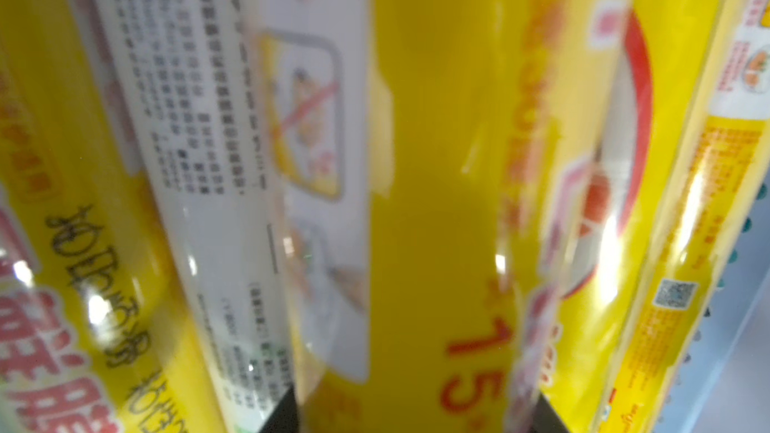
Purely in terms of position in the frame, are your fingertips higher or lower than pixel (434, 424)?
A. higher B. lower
A
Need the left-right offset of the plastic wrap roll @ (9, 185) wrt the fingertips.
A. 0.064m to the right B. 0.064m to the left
B
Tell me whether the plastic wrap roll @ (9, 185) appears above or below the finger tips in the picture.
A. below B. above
B
